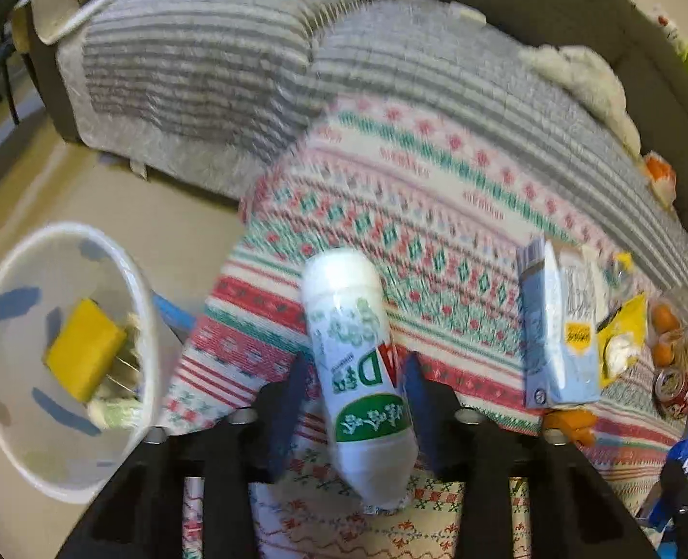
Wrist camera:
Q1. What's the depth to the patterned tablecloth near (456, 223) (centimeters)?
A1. approx. 19.6 cm

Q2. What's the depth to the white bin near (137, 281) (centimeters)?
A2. approx. 14.6 cm

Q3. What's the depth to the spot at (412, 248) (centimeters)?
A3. approx. 18.0 cm

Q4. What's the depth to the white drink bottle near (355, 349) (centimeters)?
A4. approx. 11.2 cm

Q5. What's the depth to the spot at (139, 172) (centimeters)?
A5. approx. 48.5 cm

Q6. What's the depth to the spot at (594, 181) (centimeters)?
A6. approx. 24.1 cm

